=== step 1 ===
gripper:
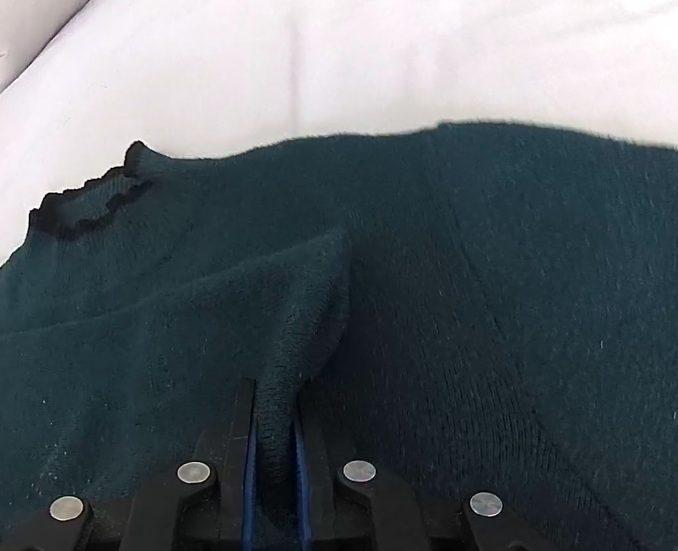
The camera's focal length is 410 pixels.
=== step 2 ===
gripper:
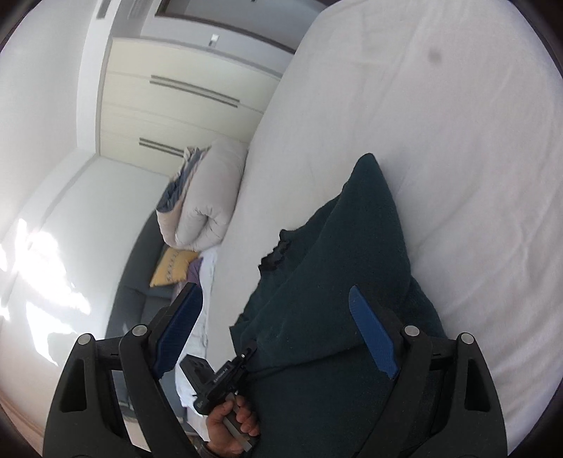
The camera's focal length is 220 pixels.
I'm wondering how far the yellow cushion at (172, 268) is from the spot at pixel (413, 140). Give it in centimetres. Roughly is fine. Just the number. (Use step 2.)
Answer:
164
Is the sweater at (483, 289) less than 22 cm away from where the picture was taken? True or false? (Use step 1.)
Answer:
True
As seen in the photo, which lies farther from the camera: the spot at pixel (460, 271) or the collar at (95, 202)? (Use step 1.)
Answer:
collar at (95, 202)
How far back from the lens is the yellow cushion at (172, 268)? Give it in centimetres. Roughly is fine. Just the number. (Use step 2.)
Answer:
149
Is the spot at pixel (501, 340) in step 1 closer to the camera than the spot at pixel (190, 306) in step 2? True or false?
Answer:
False
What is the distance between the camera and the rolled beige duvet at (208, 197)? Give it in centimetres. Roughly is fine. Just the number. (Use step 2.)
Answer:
116
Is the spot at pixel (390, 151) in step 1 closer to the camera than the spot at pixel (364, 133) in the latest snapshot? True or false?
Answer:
True
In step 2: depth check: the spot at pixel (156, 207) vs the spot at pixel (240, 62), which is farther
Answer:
spot at pixel (240, 62)
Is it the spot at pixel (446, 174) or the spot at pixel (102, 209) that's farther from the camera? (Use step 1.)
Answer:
spot at pixel (102, 209)
